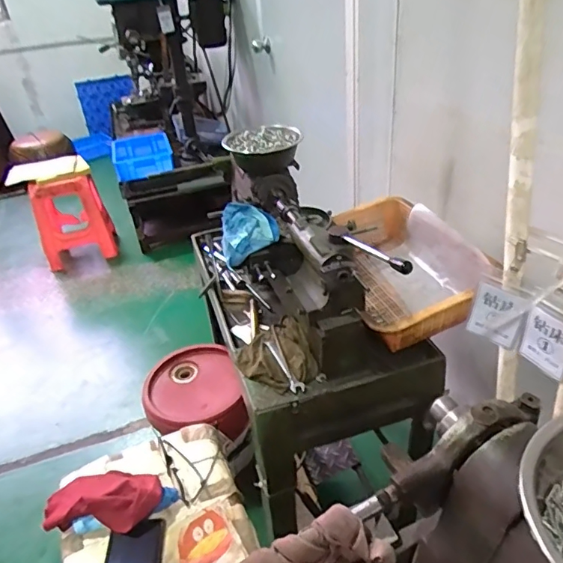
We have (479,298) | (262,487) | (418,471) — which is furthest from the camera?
(262,487)

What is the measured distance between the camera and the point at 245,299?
3.793 ft

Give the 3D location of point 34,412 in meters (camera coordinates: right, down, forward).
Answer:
(-0.916, 0.486, 1.799)

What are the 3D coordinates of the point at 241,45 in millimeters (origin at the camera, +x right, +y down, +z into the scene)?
(-207, -1222, 2514)

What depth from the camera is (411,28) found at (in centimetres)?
115.9

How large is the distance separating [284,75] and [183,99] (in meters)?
0.68

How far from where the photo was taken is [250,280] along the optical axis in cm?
124.8

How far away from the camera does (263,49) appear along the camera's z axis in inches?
84.06

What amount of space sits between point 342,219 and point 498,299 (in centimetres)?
54.7

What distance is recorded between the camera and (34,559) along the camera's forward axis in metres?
1.38

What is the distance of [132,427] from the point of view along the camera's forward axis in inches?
71.40

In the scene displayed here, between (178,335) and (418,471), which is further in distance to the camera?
(178,335)

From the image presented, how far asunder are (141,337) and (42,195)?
96.7 cm

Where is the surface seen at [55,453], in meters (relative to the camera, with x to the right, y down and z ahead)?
(-0.798, 0.606, 1.713)

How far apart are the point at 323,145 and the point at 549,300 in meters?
2.23

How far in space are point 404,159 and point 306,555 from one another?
1150mm

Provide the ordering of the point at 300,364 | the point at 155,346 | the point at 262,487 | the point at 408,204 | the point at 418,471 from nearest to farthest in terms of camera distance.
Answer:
1. the point at 418,471
2. the point at 300,364
3. the point at 262,487
4. the point at 408,204
5. the point at 155,346

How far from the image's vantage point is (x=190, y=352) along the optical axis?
1544 mm

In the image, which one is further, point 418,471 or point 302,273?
point 302,273

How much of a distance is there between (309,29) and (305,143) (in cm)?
68.5

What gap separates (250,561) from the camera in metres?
0.43

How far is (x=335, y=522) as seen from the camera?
44.6cm

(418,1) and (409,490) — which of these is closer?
(409,490)
